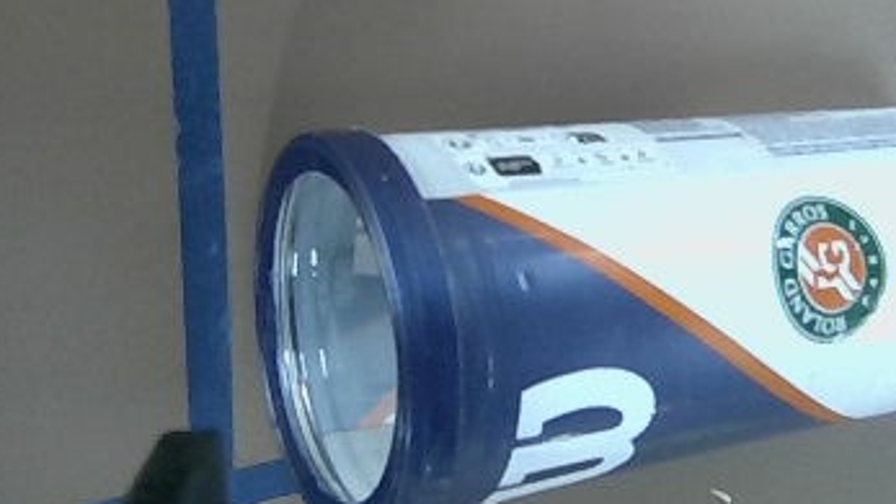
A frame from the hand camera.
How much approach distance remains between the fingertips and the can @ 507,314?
2.0 inches.
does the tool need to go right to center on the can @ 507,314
No.
